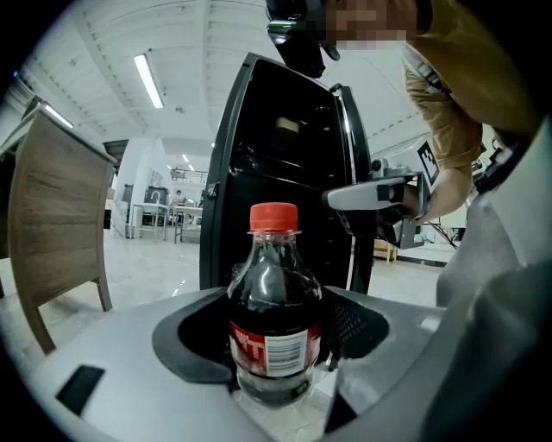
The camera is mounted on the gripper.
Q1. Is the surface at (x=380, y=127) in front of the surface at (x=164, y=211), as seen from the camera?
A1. yes

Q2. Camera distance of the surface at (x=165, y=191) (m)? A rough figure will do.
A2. 3.1 m

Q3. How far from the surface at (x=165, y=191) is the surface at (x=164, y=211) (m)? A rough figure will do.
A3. 0.8 m

